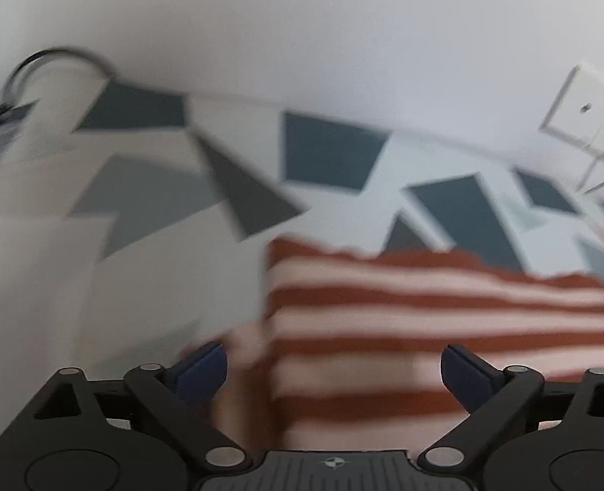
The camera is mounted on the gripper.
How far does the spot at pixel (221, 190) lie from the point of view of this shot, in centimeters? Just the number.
25.0
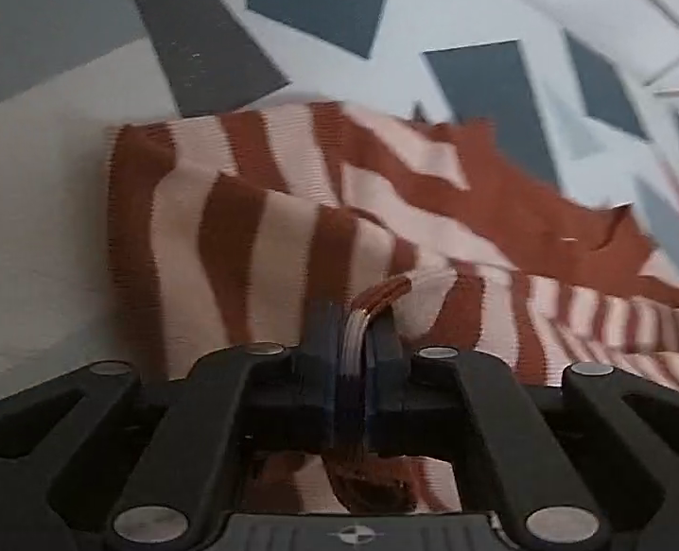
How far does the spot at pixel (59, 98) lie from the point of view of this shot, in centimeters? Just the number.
18.1
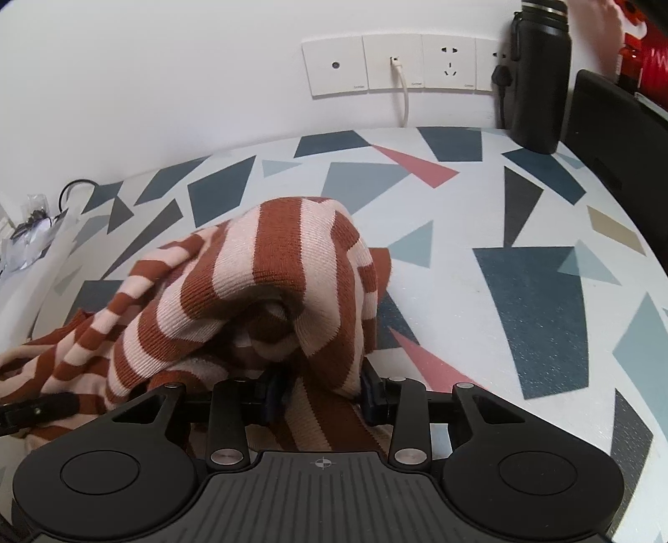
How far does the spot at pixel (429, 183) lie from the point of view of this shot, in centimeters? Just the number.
32.3
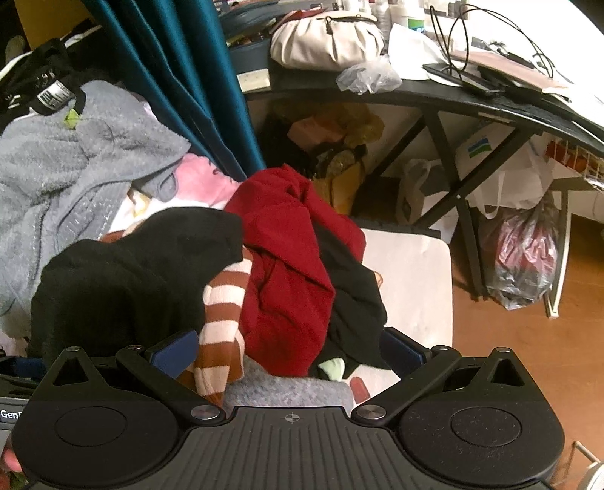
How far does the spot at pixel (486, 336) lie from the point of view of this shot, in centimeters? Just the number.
79.2
